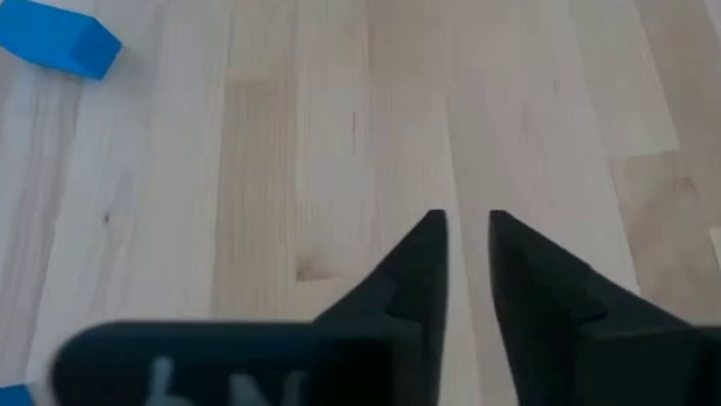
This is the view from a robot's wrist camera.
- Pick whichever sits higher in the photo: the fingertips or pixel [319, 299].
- The fingertips
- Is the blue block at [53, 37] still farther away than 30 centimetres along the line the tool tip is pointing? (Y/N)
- N
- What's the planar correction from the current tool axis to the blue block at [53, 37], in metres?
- Left 0.238 metres / up 0.033 metres
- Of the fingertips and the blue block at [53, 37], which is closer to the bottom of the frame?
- The fingertips
